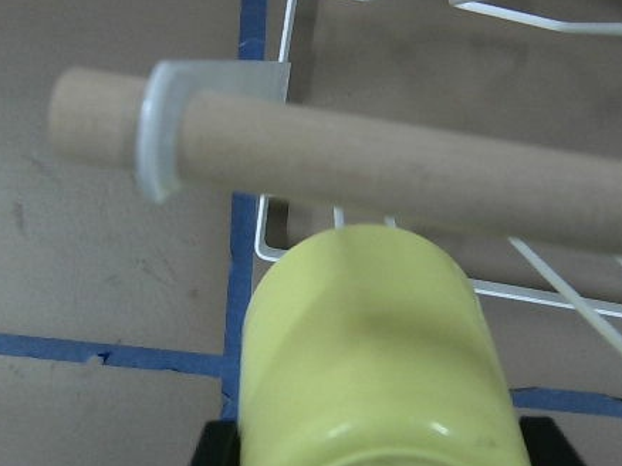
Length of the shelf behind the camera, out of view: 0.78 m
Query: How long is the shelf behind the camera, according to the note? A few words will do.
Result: 0.78 m
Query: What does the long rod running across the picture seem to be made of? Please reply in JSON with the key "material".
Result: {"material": "wood"}
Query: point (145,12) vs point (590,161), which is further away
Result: Point (145,12).
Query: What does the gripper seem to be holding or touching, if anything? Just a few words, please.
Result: A smooth, rounded yellow-green object
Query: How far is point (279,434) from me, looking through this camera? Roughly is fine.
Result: Around 0.13 m.
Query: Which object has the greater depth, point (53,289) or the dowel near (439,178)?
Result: Point (53,289).
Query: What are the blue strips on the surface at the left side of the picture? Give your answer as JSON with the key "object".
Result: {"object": "tape"}
